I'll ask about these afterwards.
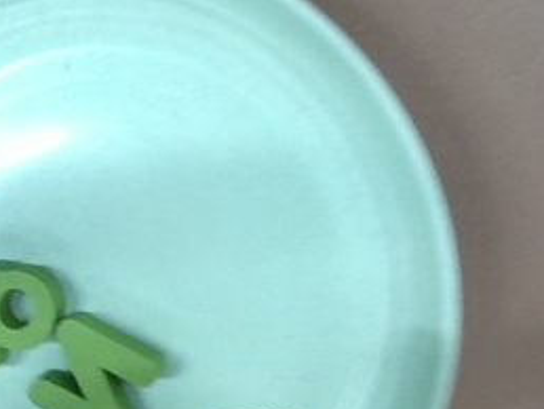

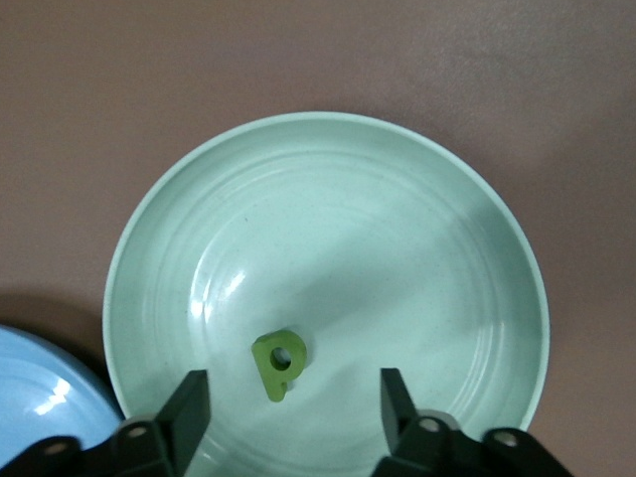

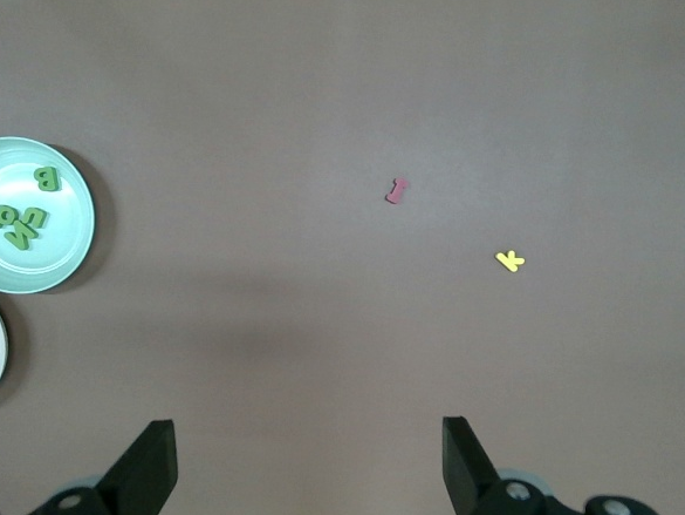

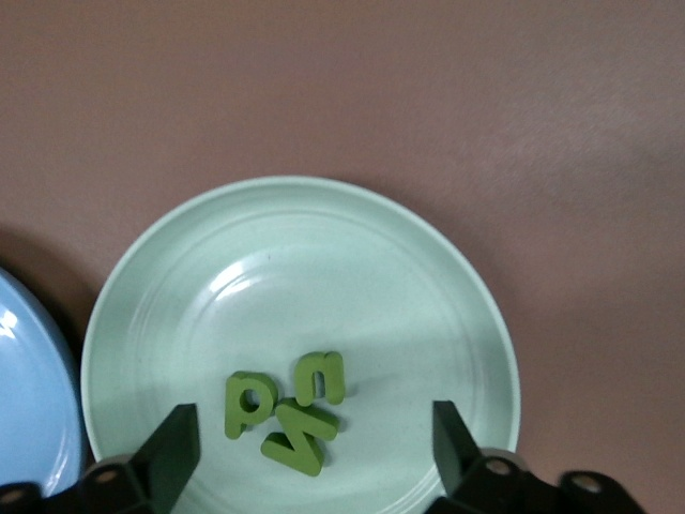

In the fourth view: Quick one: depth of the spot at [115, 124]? 21.0 cm.
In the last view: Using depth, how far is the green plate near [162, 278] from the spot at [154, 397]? 6.2 cm.
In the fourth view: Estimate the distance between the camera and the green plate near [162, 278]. 19.6 cm.
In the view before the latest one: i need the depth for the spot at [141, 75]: 58.1 cm.
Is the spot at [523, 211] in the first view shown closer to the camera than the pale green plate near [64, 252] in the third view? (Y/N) Y.
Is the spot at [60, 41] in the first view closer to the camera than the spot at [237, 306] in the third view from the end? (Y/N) N.
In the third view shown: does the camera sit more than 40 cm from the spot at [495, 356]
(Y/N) Y.
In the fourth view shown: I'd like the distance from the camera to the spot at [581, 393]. 19.7 cm.
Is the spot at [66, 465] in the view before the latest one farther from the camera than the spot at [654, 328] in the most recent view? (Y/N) Y.
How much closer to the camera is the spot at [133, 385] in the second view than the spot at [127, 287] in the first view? 5.1 cm.
